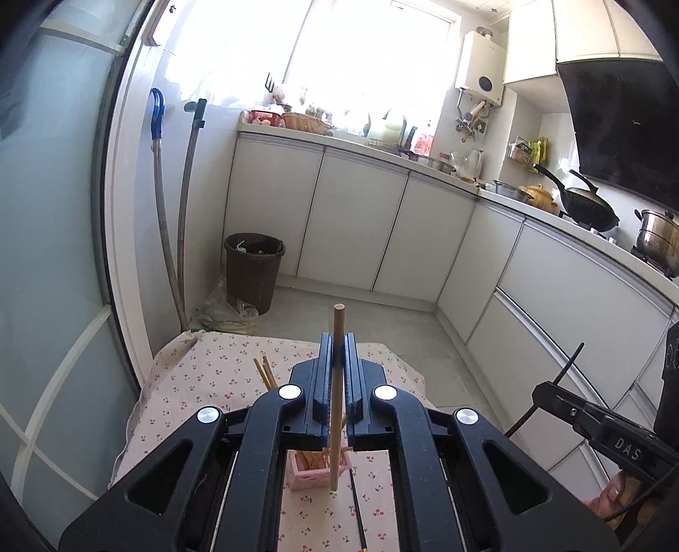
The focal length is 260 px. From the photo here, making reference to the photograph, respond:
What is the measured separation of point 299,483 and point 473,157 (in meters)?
1.902

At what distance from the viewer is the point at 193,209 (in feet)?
2.564

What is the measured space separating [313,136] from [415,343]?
41.71 inches

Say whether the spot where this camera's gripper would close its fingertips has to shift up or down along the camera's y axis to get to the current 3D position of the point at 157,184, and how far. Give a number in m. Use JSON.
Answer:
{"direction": "up", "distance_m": 0.229}

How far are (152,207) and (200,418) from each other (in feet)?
2.102

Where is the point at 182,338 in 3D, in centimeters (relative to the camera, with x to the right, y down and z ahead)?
(-37.7, 14.7, 53.5)

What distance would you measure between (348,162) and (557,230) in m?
0.905

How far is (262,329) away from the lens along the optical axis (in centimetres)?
102.9

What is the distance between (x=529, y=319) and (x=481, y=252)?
1.482 feet

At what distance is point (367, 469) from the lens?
14.16 inches

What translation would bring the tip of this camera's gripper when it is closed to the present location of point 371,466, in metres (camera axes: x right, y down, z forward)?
(0.056, 0.295, 0.238)

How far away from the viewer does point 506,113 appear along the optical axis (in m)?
1.236

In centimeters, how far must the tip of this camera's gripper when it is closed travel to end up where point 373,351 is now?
56.0

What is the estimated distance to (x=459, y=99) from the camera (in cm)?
137.2

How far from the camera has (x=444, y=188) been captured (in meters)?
1.163

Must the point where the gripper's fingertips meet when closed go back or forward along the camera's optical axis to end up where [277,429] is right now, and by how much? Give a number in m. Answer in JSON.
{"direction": "back", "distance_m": 0.068}

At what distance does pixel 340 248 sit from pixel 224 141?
2.397 feet

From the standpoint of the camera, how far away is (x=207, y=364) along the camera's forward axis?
0.483 meters

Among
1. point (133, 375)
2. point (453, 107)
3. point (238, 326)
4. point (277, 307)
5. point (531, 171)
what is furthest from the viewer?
point (453, 107)

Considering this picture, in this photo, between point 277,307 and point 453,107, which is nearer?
point 277,307

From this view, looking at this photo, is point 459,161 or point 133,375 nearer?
point 133,375

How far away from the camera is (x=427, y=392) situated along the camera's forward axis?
3.012ft

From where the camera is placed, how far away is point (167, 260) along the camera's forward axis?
49.5cm

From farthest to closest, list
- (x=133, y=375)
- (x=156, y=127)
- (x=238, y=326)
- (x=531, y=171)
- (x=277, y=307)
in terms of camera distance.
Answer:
(x=531, y=171), (x=277, y=307), (x=238, y=326), (x=156, y=127), (x=133, y=375)

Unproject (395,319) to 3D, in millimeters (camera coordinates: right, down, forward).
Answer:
(297, 225, 1352)

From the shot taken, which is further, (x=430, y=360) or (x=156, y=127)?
(x=430, y=360)

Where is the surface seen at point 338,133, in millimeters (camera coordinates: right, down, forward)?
(-10, -921, 1506)
